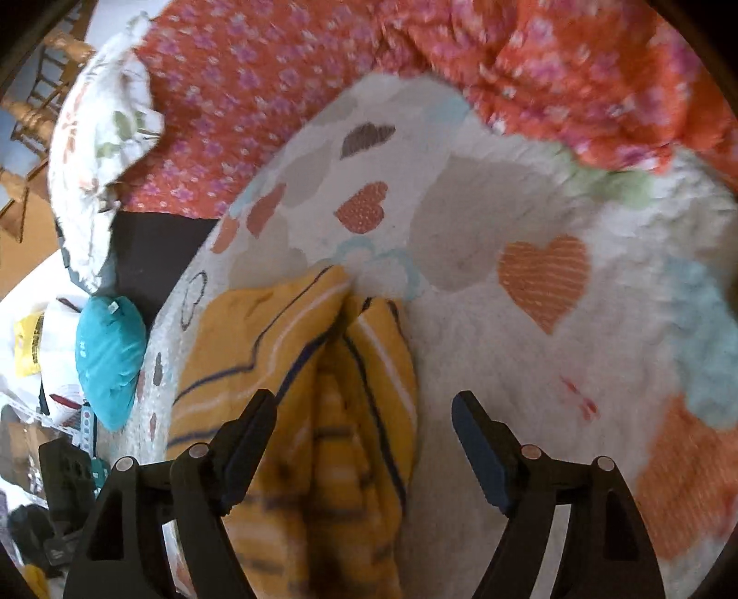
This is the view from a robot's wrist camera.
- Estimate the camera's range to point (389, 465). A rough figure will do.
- 13 centimetres
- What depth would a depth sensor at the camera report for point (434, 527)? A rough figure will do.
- 12 centimetres
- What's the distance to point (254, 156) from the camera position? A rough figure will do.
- 42 centimetres
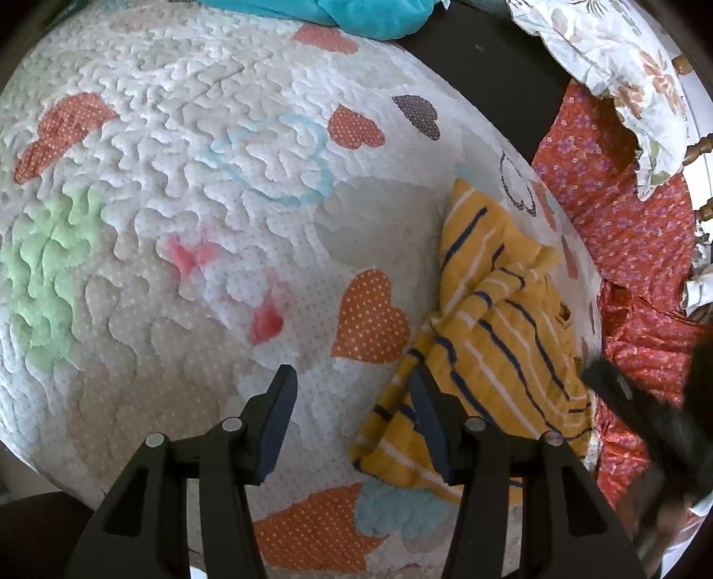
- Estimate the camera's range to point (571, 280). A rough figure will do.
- 40 centimetres
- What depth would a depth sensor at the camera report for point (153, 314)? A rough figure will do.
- 11 centimetres
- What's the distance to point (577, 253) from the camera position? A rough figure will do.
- 46 centimetres
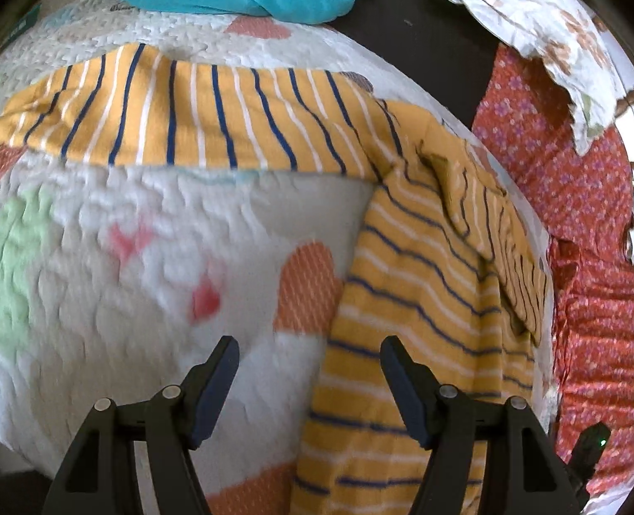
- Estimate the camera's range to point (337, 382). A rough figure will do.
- 13 centimetres
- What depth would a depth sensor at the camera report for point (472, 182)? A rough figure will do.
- 27 centimetres
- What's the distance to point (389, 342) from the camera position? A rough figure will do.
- 10 centimetres
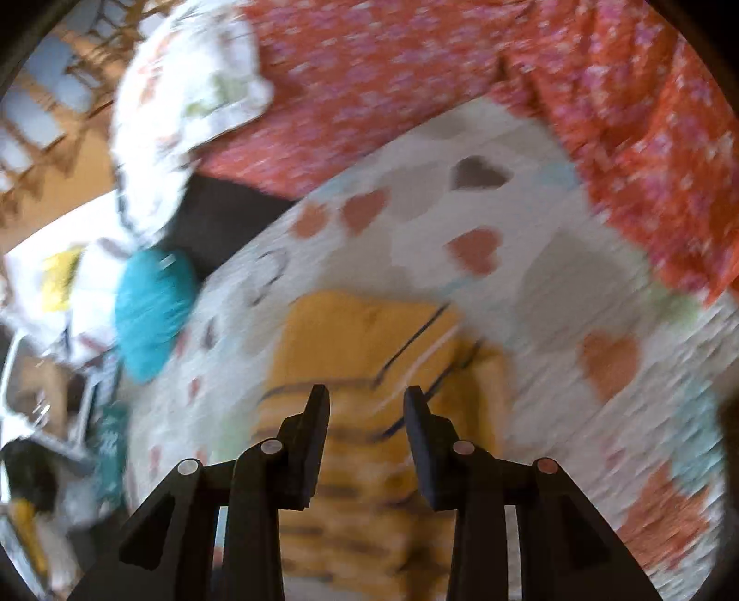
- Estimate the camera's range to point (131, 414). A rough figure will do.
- 64 centimetres
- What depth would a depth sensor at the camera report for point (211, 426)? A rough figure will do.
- 40 centimetres
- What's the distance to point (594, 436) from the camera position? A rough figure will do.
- 14 centimetres
